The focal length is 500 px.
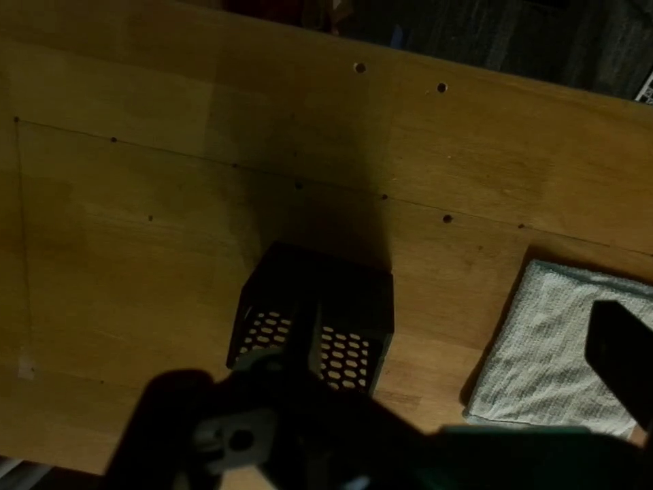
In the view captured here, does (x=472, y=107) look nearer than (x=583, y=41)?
Yes

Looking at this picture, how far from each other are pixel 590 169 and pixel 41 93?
0.557m

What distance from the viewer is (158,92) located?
51.2 centimetres

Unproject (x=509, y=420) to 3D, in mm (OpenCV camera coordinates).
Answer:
(220, 212, 584)

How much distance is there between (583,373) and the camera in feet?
1.824

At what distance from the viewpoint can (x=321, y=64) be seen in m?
0.480

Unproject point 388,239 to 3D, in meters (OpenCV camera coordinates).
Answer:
(0.067, -0.006, 0.533)

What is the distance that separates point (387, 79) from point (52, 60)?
0.331 m

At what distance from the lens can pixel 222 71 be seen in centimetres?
49.5

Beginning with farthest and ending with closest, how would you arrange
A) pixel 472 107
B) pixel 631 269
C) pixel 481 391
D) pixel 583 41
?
1. pixel 583 41
2. pixel 481 391
3. pixel 631 269
4. pixel 472 107

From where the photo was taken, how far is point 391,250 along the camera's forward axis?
0.537 metres

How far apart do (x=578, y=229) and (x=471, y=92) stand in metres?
0.181

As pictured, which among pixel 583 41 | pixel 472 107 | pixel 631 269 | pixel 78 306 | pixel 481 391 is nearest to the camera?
pixel 472 107

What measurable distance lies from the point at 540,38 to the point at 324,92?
0.976m

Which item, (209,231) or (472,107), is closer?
(472,107)

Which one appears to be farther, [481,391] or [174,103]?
[481,391]

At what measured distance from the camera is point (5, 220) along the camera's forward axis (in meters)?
0.587

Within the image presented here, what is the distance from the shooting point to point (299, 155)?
0.514 m

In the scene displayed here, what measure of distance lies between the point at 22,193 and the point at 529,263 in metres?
0.556

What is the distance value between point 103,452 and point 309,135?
0.516m

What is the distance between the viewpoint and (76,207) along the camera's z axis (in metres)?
0.570

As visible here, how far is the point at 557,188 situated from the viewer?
0.489m

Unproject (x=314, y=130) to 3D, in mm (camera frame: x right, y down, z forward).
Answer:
(-11, -115, 503)
